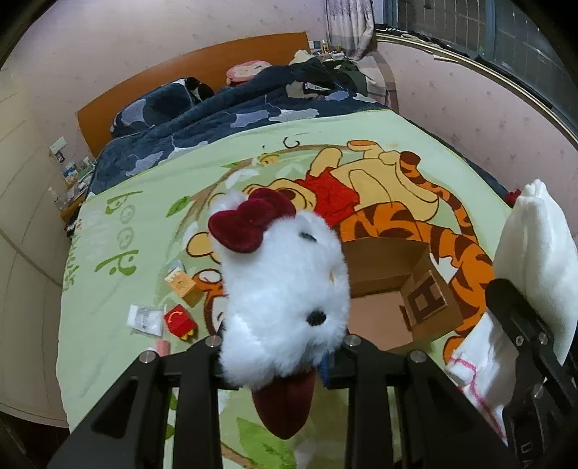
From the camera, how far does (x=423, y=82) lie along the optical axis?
958mm

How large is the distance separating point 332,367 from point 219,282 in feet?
1.44

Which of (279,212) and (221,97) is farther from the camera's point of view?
(221,97)

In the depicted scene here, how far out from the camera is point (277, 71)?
1.17 m

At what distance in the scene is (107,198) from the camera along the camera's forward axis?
74.2 centimetres

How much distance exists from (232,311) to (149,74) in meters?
1.78

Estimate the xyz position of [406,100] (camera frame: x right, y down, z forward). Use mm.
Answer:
(884, -1012, 1177)

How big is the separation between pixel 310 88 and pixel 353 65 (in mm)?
500

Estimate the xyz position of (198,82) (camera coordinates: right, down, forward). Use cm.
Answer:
(-57.2, -107.8, 113.9)

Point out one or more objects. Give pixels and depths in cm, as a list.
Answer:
- white plush cat (285, 289): 6.9 cm
- open cardboard box (394, 289): 40.8 cm
- cartoon blanket (119, 289): 47.7 cm

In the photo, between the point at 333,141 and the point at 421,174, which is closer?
the point at 421,174

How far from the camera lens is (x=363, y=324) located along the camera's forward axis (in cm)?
38.8

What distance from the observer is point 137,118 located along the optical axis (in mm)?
1117

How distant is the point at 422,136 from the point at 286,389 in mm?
1073

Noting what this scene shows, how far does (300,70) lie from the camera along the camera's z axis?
1183 millimetres

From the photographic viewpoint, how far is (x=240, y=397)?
0.33 m

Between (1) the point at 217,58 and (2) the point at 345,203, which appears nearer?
(2) the point at 345,203

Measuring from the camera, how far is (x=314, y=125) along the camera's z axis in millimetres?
846
